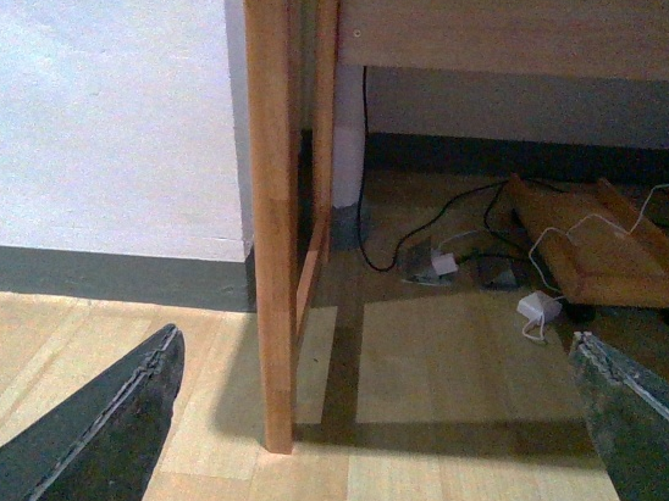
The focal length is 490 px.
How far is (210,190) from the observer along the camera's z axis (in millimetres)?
760

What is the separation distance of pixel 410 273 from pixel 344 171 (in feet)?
0.86

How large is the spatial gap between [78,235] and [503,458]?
74.5 centimetres

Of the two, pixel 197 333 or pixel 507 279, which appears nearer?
pixel 197 333

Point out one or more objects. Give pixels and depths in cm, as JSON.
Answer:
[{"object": "desk leg", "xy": [266, 189], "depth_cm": 44.9}]

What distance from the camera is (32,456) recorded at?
0.213ft

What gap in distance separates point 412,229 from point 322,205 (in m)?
0.33

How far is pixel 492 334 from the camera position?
882 millimetres

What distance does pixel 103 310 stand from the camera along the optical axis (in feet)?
2.96

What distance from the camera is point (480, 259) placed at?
1.10 m

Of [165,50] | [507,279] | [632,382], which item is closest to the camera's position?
[632,382]

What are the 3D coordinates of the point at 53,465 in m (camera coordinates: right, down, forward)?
(-0.037, 0.028, 0.063)

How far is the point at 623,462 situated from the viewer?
0.09 meters

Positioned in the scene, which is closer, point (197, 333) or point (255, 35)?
point (255, 35)

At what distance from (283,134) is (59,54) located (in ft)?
1.48

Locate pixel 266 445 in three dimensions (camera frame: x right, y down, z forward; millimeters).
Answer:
(-89, 255, 638)

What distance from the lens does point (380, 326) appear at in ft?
2.94

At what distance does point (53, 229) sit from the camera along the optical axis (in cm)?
81.6
